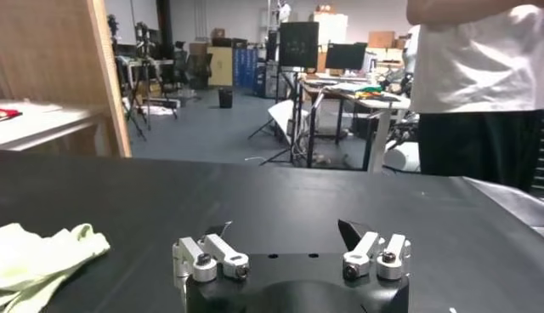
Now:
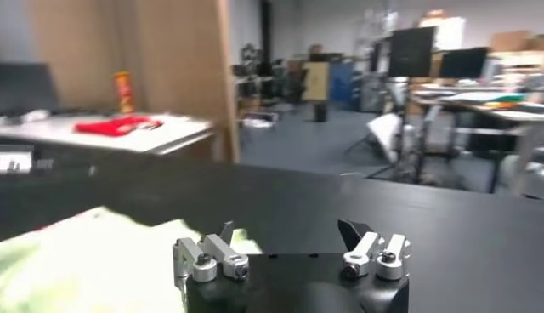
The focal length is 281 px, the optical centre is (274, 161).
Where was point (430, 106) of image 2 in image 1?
[318, 94]
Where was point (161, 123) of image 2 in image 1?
[18, 113]
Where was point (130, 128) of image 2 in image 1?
out of view
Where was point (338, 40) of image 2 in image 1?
[241, 26]
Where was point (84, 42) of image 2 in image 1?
out of view
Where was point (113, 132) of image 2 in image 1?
out of view
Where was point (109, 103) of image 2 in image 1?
out of view
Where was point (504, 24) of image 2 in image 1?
[378, 24]
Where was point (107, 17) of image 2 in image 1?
out of view
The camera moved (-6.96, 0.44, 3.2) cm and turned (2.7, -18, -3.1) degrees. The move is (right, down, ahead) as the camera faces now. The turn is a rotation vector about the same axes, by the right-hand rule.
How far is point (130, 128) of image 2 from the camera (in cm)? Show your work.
Same point in image 1: out of view, so can't triangulate
Estimated depth ≈ 119.0 cm
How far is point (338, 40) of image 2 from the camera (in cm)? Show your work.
Same point in image 1: (241, 26)
Lens distortion: small
Without the rotation = (241, 26) rotated by (-2.7, 18, 3.1) degrees = (337, 41)
Shift in x = 337 − 338 = -1 px, too small to triangulate
Estimated depth ≈ 692.0 cm
